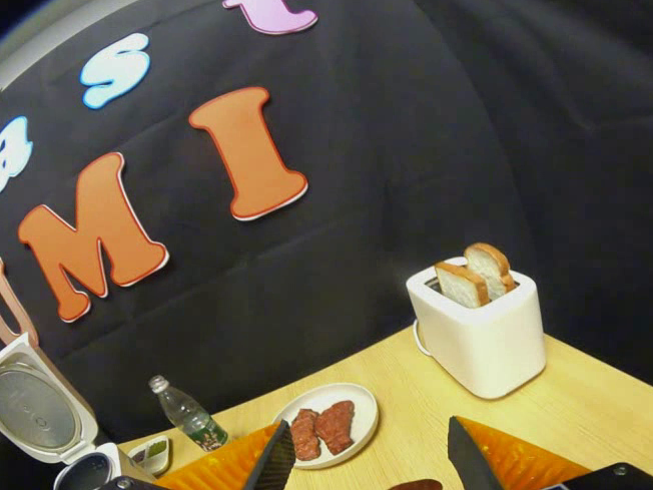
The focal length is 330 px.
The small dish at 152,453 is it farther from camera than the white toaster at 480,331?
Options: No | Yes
Yes
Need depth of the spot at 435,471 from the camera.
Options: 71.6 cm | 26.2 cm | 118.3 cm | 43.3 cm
26.2 cm
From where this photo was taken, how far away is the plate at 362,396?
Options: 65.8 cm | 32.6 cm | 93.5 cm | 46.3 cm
46.3 cm
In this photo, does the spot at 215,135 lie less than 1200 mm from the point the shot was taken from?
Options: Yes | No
Yes
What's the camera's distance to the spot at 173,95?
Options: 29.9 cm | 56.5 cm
56.5 cm
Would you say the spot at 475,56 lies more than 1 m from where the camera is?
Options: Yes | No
No
